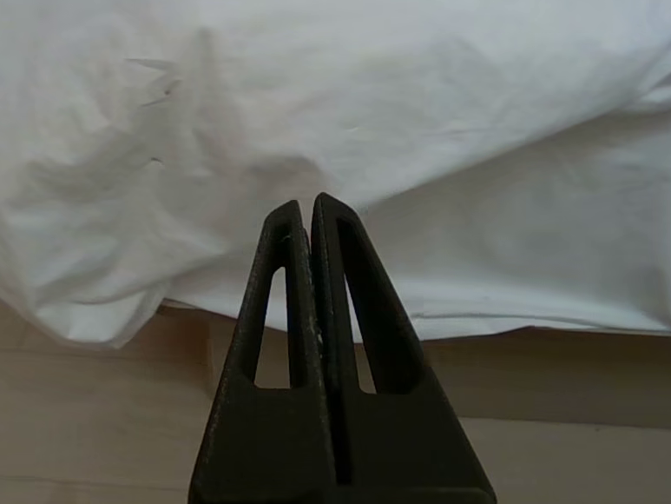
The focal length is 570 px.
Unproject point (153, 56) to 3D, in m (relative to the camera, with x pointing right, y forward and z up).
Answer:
(-0.125, 0.373, 0.135)

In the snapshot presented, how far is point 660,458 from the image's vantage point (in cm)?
87.0

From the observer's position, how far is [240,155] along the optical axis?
39.5cm

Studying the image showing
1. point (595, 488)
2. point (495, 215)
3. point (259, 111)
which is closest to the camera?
point (259, 111)

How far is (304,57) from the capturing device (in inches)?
14.59

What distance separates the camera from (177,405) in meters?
0.82

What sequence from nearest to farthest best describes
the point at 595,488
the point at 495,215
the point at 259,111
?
the point at 259,111 < the point at 495,215 < the point at 595,488

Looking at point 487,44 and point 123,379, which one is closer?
point 487,44

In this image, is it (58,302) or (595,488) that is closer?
(58,302)

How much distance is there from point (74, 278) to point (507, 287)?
413 mm

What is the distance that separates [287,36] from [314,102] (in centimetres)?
4.6

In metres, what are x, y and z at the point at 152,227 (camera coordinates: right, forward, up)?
(-0.152, 0.455, 0.021)

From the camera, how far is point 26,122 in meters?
0.40

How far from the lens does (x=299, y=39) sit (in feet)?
1.21

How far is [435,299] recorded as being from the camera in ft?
1.93

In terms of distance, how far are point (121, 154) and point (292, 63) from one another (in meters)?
0.15

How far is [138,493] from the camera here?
73.1 cm

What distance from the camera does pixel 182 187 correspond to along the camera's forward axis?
1.413 feet

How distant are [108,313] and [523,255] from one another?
0.40m

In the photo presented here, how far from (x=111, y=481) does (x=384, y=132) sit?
2.046ft

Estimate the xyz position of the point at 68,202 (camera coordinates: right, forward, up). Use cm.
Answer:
(-21.3, 42.7, 4.0)
